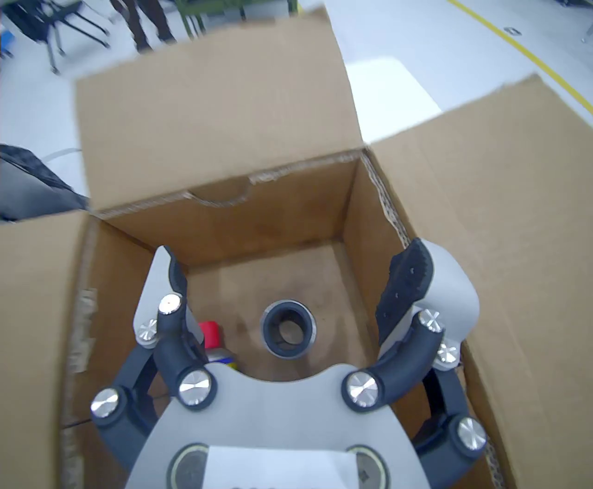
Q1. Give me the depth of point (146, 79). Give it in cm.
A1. about 17.4cm

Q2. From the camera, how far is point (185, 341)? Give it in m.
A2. about 0.073m

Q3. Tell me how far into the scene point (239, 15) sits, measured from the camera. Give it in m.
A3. about 1.413m

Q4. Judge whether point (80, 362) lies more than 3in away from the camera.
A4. yes

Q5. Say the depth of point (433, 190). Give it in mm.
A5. about 130mm

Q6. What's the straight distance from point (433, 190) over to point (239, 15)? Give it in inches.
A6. about 79.6in

